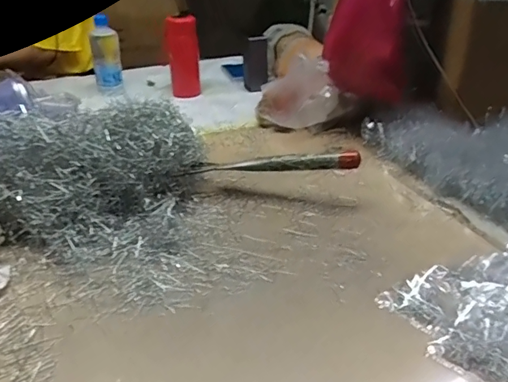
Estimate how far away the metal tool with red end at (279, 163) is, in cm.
66.1
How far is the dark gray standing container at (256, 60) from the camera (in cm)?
106.5
